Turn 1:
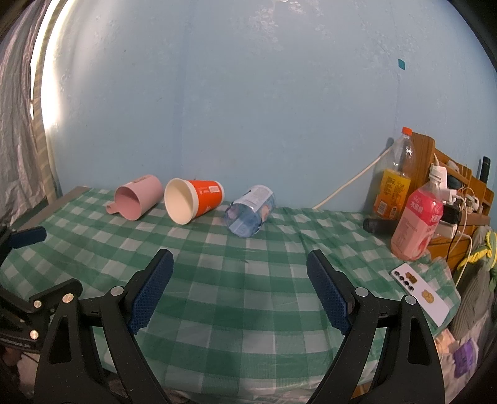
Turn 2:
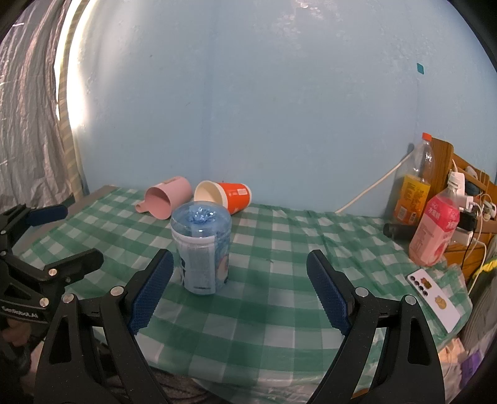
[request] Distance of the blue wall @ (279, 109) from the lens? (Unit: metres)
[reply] 0.424 m
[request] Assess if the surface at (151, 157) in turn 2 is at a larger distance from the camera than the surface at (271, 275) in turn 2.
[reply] yes
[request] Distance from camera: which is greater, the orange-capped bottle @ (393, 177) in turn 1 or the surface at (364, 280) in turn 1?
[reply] the orange-capped bottle @ (393, 177) in turn 1
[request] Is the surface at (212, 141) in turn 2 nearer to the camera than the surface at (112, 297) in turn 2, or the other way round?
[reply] the surface at (112, 297) in turn 2
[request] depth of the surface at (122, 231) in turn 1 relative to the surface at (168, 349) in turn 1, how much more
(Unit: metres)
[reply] 0.145 m
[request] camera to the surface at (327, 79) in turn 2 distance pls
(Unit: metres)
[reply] 0.392 m
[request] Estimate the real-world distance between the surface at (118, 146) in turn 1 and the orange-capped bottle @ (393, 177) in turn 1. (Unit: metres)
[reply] 0.692 m
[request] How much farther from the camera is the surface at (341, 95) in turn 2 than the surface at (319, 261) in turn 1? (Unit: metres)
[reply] 0.311 m
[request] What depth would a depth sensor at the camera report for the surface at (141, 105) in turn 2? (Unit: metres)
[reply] 0.416 m
